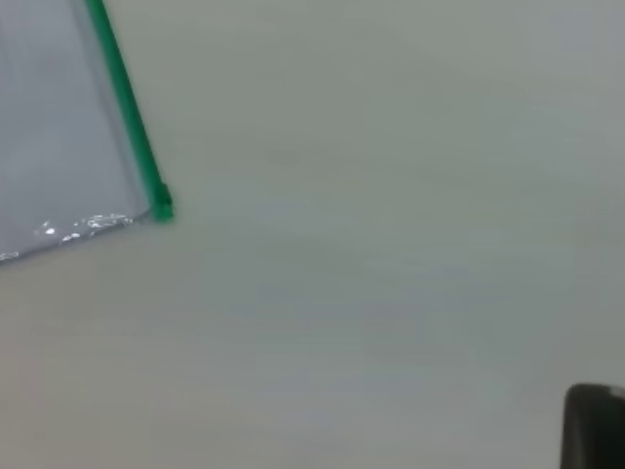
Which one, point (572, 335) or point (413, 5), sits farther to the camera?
point (413, 5)

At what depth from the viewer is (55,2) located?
58.9 cm

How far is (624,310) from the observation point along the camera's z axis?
50.5 cm

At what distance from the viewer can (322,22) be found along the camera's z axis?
1.910 ft

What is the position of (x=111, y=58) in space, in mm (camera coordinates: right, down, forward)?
(-113, -99, 571)

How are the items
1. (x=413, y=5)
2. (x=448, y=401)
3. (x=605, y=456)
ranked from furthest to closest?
(x=413, y=5)
(x=448, y=401)
(x=605, y=456)

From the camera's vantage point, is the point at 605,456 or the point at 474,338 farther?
the point at 474,338

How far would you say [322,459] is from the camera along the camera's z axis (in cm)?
47.7

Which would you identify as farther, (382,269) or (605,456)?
(382,269)

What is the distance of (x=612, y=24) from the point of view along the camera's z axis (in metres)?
0.579

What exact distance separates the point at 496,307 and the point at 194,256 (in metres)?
0.156

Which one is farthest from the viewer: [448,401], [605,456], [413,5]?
[413,5]

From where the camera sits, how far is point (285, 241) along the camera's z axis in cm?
52.5

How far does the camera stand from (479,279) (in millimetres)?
514

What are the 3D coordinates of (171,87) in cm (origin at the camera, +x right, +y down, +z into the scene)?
(-7.9, -8.3, 56.4)

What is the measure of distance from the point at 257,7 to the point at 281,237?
5.88 inches

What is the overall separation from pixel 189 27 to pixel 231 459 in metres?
0.249

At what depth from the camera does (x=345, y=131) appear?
55.0 cm

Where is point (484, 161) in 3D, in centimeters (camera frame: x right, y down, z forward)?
(9.3, -4.0, 54.2)

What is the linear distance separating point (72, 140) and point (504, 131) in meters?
0.235

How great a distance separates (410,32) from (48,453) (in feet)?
0.978

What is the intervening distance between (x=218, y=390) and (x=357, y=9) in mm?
238

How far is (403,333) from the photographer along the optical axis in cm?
50.3
